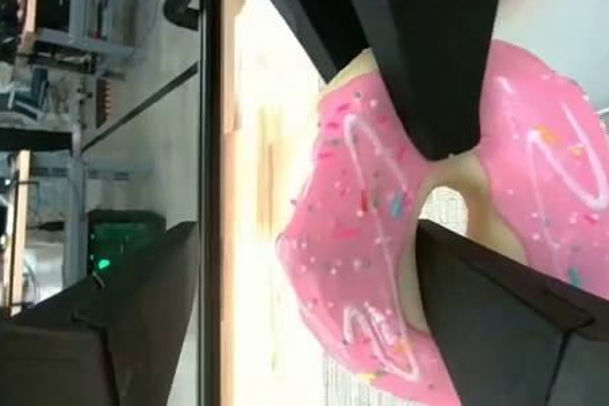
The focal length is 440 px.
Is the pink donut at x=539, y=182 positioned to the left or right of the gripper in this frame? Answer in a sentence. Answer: The side of the gripper that the pink donut at x=539, y=182 is on is the right.
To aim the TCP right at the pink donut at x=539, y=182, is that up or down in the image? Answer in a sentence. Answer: In image space, the end effector points at the pink donut at x=539, y=182 after moving up.
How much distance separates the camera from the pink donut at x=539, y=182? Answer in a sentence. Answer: Along the camera's viewing axis, the pink donut at x=539, y=182 is 8.4 cm out.
